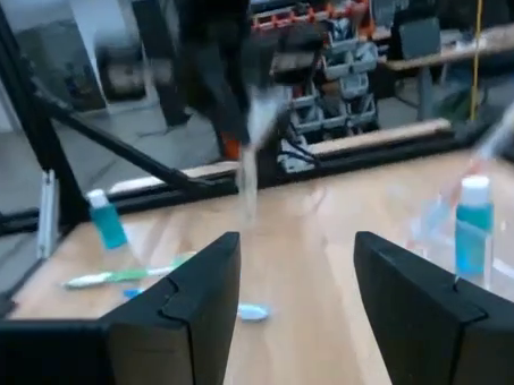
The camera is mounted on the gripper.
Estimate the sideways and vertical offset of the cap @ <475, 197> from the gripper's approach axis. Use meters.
You'd move 0.179 m to the right and 0.070 m down.
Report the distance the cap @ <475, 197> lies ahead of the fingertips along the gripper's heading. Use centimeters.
20.1 cm more.
